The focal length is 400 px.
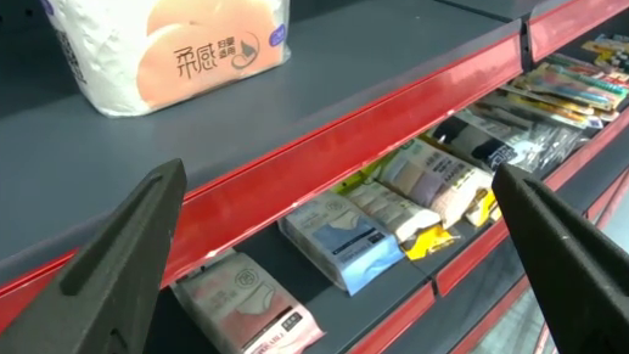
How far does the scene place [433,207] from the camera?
2.416 ft

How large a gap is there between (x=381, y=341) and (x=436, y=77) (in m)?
0.446

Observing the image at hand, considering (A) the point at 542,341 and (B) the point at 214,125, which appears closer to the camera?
(B) the point at 214,125

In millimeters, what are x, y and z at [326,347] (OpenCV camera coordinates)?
(18, 252, 584)

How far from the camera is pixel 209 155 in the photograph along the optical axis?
0.238 meters

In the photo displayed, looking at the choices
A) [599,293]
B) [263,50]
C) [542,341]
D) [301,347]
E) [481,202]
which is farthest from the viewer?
[542,341]

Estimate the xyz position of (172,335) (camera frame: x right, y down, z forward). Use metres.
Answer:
(-0.222, 0.246, 0.612)

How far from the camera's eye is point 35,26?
15.59 inches

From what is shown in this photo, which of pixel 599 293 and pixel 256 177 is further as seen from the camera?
pixel 256 177

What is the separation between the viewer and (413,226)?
70.5cm

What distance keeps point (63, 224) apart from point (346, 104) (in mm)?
185

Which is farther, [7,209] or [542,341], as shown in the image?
[542,341]

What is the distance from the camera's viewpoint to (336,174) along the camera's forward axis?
0.919 feet

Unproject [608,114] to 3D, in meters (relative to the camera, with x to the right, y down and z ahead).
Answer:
(0.741, -0.156, 1.010)

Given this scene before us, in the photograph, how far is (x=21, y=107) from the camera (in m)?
0.287

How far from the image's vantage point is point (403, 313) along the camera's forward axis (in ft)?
2.114

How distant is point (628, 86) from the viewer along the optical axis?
1.122 m

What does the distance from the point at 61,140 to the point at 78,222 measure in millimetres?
83

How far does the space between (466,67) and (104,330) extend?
1.138 feet

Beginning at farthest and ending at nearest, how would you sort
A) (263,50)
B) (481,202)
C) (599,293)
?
(481,202), (263,50), (599,293)

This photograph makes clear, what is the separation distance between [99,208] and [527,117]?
956mm

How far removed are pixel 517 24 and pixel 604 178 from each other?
1.143 metres

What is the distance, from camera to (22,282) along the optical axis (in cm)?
19.0
